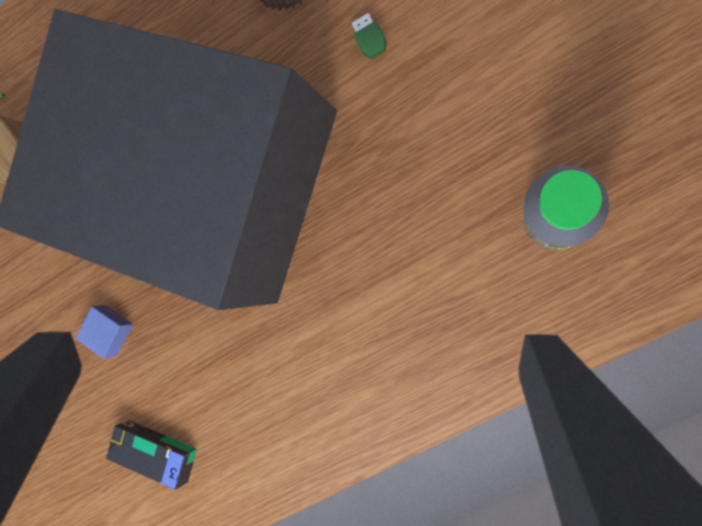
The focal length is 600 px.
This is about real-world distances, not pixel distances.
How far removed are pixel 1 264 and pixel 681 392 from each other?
0.96 meters

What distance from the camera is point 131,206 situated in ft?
1.26

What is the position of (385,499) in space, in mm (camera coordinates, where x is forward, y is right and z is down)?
(1075, 62, 424)

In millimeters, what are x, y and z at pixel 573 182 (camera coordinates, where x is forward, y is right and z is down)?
(312, 116, -42)

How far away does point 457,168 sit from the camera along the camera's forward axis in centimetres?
42.7

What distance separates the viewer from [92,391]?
50.4 centimetres

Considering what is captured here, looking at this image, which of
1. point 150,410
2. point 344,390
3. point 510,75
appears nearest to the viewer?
point 510,75

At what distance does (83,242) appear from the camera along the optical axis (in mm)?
393

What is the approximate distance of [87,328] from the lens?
19.11 inches

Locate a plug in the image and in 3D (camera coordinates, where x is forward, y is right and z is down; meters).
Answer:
[369, 36], at (0.436, 0.013, -0.165)

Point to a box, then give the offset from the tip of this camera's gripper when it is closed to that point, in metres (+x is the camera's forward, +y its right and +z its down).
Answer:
[167,161], offset (0.285, -0.108, -0.077)

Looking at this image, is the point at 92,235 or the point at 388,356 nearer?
the point at 92,235

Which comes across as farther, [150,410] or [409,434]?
[150,410]

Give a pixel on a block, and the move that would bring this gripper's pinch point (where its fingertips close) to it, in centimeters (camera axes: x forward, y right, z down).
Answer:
[104,331], offset (38.8, -18.9, 4.2)

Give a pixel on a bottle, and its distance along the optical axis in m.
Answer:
[564,207], 0.313 m

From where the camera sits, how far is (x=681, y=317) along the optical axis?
387 millimetres

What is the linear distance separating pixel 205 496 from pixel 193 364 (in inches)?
4.13

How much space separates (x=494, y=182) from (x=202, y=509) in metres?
0.34

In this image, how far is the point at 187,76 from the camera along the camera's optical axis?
37.6 centimetres

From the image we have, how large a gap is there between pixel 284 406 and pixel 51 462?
0.22 m

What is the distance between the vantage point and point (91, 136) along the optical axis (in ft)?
1.29
